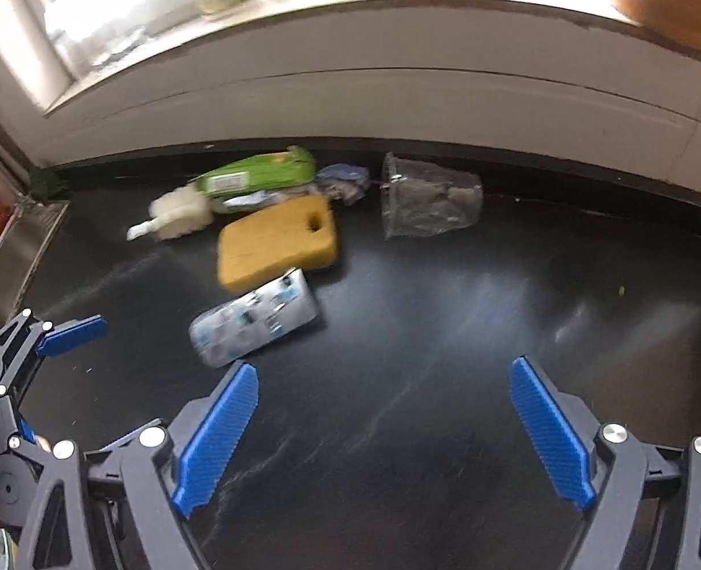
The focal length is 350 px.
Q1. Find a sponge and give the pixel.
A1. (274, 242)

